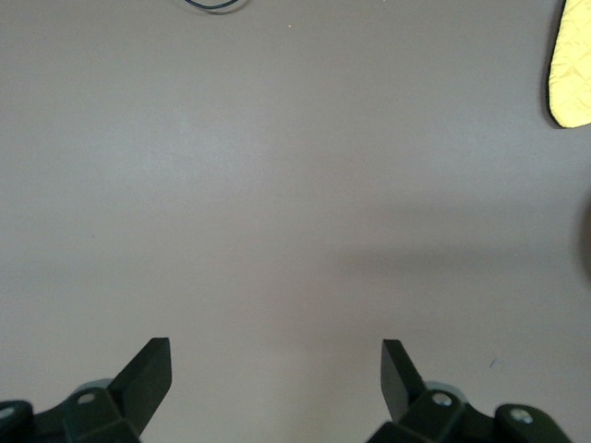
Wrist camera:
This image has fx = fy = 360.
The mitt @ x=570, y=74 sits 22.1 in from the camera.
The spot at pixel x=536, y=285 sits 24.6 in from the camera.
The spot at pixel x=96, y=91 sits 23.4 in from the camera.
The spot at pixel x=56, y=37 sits 23.0 in from the camera.
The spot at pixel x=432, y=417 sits 3.8 in from the camera.
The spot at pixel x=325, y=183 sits 23.9 in from the camera.
